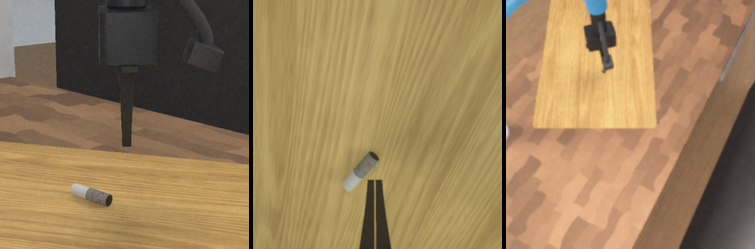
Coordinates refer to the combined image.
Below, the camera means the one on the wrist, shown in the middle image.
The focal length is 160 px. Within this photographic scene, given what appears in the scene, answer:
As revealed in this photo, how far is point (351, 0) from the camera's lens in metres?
0.130

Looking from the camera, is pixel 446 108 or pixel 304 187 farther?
pixel 304 187

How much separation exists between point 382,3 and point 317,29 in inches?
2.29

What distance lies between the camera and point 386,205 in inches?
7.95

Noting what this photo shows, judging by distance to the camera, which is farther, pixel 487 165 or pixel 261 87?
pixel 487 165

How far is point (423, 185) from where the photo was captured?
19.2 centimetres

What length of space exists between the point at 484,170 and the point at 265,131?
0.244m

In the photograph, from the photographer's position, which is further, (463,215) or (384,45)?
(463,215)

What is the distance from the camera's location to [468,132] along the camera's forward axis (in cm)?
16.9

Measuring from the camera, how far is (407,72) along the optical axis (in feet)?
0.490

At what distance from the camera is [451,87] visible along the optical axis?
154 mm

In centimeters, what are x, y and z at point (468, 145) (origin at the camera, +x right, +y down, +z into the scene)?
(9.5, 2.1, 17.4)

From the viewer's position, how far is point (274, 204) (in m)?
0.202

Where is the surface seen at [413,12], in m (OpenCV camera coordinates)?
(0.029, -0.092, 0.134)

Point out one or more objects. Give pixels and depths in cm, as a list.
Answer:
- battery [361, 171]: 16.9 cm

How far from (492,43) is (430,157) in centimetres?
11.8

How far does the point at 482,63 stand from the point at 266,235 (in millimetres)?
335

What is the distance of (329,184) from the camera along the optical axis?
0.191 metres
